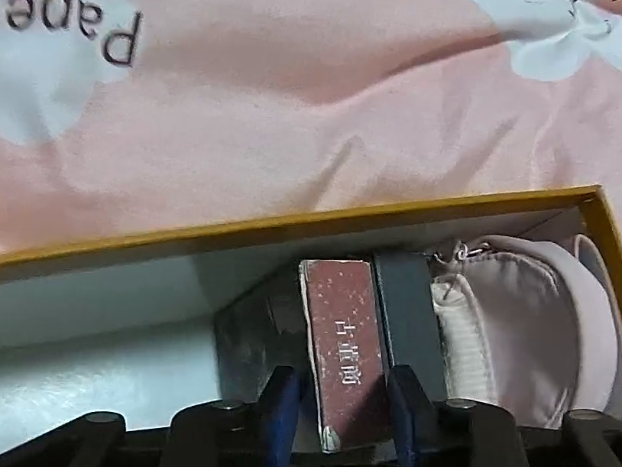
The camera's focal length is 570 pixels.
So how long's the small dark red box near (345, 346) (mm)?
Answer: 53 mm.
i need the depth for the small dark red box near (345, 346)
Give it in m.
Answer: 0.158 m.
